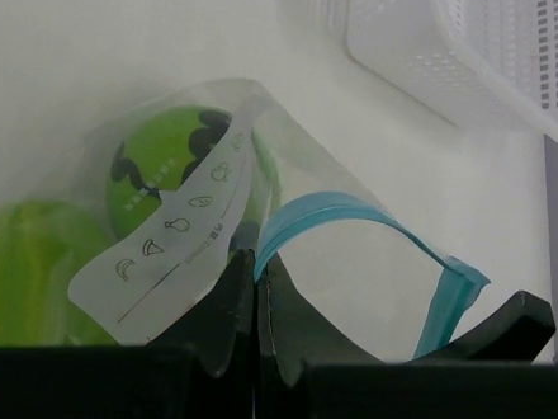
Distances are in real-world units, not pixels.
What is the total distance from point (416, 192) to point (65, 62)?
317mm

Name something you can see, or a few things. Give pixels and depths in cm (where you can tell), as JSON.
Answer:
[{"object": "light blue zip strip", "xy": [341, 210]}, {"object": "zip-top bag", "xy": [335, 276], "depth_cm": 37.1}, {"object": "dark zigzag", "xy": [207, 136]}]

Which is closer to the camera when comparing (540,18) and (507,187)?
(540,18)

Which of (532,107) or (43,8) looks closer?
(43,8)

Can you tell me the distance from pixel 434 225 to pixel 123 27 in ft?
1.066

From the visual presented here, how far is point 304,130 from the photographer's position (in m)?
0.358

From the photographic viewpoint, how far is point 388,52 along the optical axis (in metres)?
0.372

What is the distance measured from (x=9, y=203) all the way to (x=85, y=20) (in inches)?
4.08

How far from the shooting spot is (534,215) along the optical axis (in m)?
0.629

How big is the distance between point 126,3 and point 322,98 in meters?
0.162

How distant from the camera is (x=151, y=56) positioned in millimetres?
276

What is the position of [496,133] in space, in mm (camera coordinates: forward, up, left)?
(577, 87, -249)

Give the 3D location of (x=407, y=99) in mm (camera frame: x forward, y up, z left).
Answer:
(455, 100, -117)

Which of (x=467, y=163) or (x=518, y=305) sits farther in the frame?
(x=467, y=163)

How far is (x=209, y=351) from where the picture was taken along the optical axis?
0.076m

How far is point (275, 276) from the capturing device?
119 millimetres

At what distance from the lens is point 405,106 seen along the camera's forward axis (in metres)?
0.451

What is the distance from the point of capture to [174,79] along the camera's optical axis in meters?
0.285
